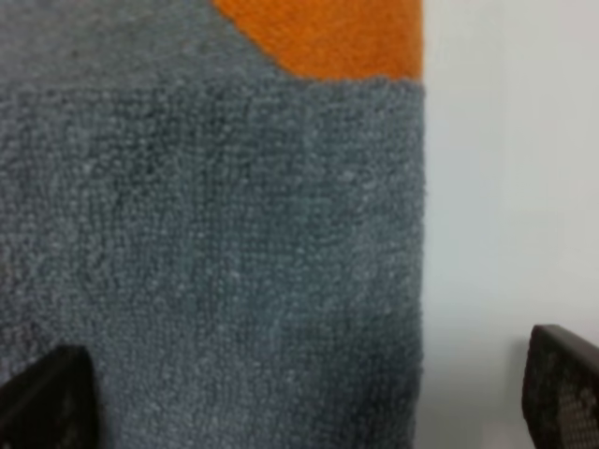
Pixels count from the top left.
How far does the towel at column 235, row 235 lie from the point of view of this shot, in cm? Around 10 cm
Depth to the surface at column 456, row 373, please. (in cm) Around 12 cm
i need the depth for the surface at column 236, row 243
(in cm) Around 10 cm
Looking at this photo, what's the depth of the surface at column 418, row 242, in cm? Around 11 cm
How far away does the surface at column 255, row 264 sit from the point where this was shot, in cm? Around 10 cm
